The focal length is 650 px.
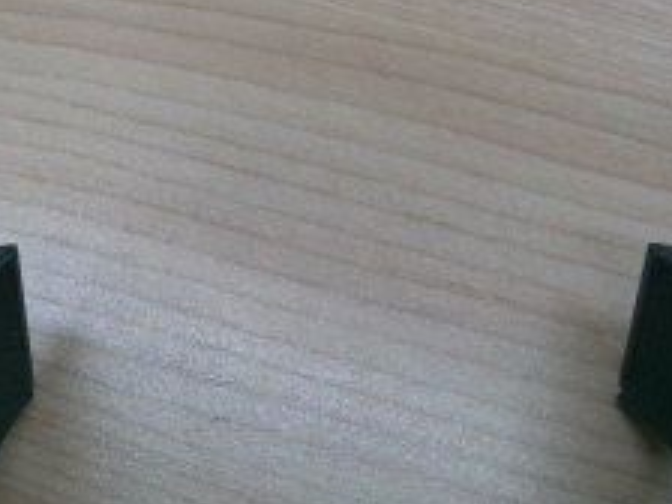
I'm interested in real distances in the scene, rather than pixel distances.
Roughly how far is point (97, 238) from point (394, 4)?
2.94 inches

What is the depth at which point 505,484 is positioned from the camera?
0.310ft

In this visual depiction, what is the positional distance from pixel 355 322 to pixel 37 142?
65mm

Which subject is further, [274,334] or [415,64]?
[415,64]

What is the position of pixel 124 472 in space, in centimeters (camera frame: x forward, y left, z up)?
(9.0, 3.0, -3.1)

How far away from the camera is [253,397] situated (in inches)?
3.79

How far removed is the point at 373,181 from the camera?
4.47 inches

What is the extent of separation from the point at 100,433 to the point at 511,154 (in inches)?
3.23

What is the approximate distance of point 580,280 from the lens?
109mm

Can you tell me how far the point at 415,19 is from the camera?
0.130 m

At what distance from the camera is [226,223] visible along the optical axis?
10.8cm

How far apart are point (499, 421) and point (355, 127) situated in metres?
0.055

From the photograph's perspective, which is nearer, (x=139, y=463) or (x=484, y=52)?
(x=139, y=463)

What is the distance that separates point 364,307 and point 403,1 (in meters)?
0.066

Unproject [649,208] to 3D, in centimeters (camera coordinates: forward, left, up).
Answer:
(11.5, -5.2, 0.7)

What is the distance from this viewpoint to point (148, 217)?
0.107 m

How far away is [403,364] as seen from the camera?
100 mm

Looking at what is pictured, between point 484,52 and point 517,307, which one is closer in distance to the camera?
point 517,307

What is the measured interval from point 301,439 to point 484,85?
0.073 metres

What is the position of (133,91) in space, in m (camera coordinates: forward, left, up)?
(0.118, 0.038, 0.030)

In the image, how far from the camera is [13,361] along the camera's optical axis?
0.076 meters
